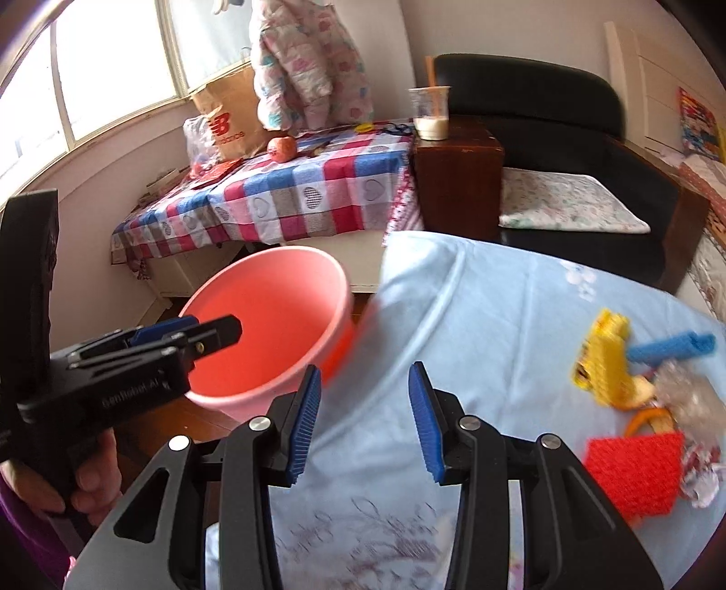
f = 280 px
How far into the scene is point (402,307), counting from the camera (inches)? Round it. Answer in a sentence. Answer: The distance between the lens and point (402,307) is 11 in.
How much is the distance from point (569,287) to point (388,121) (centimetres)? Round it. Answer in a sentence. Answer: The direct distance between point (569,287) and point (388,121) works out to 91 cm.
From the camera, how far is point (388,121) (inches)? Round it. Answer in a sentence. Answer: Point (388,121) sits 35 in from the camera.
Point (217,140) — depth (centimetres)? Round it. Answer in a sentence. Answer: The estimated depth of point (217,140) from the camera is 84 cm.
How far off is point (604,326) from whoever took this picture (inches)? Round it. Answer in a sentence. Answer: Measured from the camera, point (604,326) is 8 in away.
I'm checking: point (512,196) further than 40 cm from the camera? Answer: Yes
